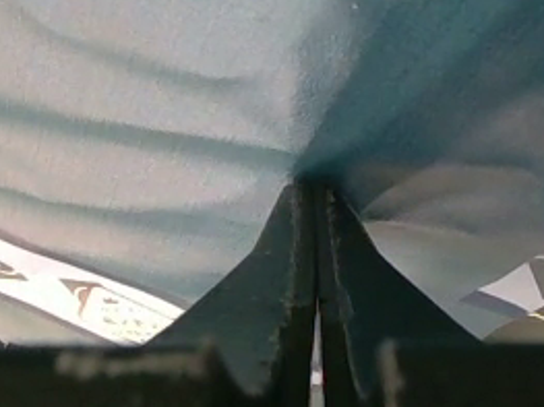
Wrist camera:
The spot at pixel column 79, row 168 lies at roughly 16.6 cm from the camera.
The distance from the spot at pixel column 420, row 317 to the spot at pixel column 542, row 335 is 9.3 cm.
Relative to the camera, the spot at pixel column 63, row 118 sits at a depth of 15.3 cm.
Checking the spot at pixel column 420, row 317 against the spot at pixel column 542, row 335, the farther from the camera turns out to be the spot at pixel column 542, row 335.
